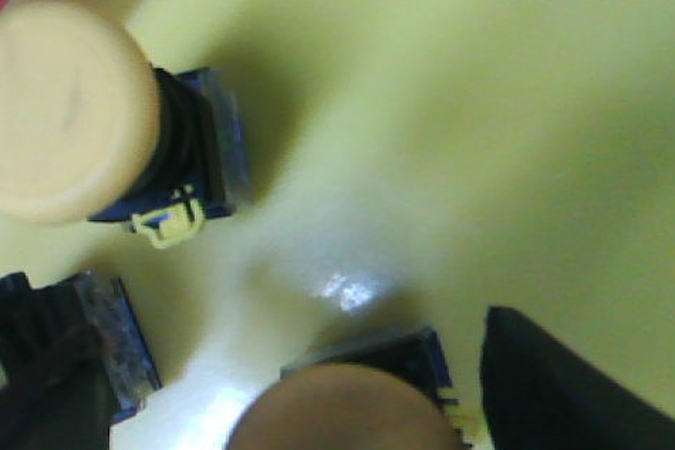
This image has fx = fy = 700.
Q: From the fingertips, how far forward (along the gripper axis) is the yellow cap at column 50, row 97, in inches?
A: 0.5 inches
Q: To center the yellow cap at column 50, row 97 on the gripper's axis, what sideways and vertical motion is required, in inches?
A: left 1.6 inches, up 1.7 inches
